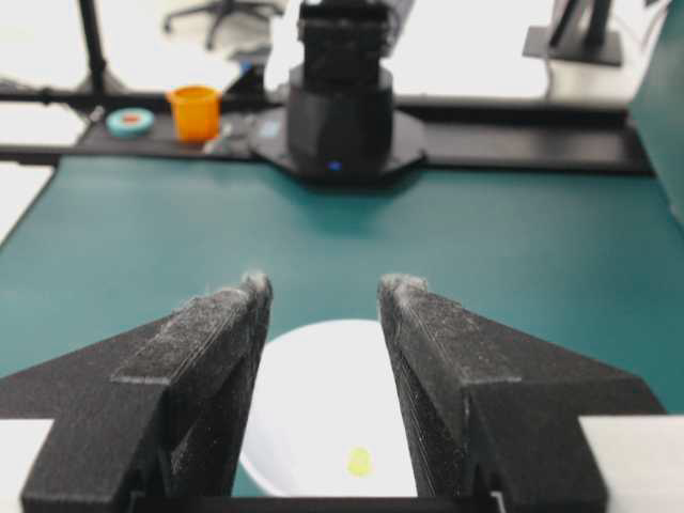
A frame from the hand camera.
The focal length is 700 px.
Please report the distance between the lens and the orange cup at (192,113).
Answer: 78.3cm
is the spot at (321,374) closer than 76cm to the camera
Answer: yep
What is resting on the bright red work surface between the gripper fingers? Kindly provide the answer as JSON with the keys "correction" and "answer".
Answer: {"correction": "The work surface is teal, not bright red.", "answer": "A round white item with a small yellow object on it."}
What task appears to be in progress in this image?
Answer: Possibly picking up a small yellow object
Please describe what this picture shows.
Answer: Two dark gripper fingers reach over a teal work surface toward a round white item with a small yellow object on it, with a black robot base and several other items in the background.
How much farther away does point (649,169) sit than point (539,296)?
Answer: 19.4cm
